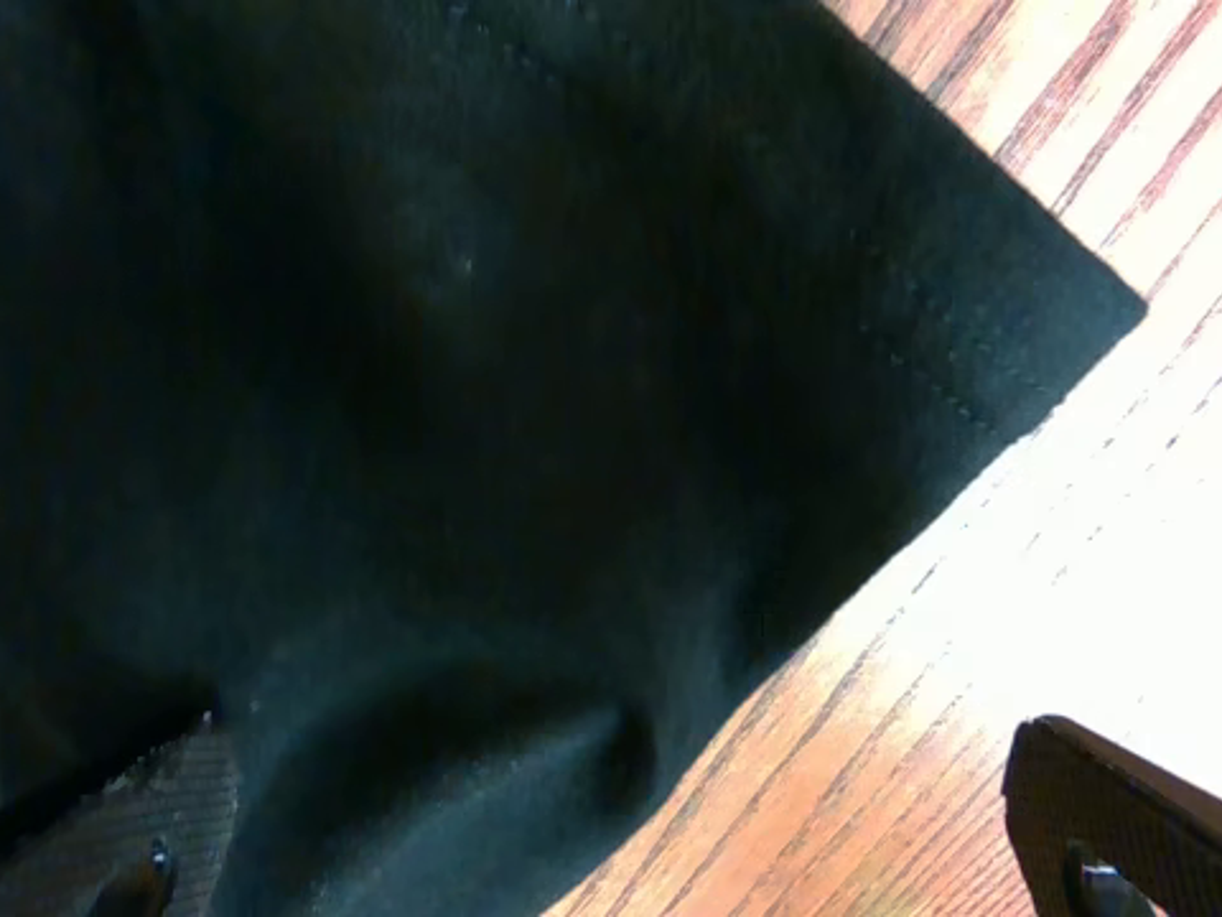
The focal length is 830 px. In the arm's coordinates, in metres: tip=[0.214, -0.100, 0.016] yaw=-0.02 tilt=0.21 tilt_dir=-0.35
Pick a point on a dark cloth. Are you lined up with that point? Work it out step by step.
Dark cloth: at (426, 347)
Spot straight below the gripper: (586, 632)
Error right in the image ≈ -0.017 m
Error up in the image ≈ 0.042 m
Image right, in the arm's axes = (cos(yaw), sin(yaw)) = (cos(-0.02), sin(-0.02)) = (1.000, -0.020)
Image up, in the arm's axes = (-sin(yaw), cos(yaw)) = (0.020, 1.000)
Move = error right × image right + error up × image up = -0.017 × (1.000, -0.020) + 0.042 × (0.020, 1.000) = (-0.016, 0.042) m
Target = tip + move = (0.214, -0.100) + (-0.016, 0.042) = (0.198, -0.058) m
Distance to move = √((-0.016)² + 0.042²) = 0.045 m
Lined up (within 0.02 m)? 0.045 ≥ 0.02, so no
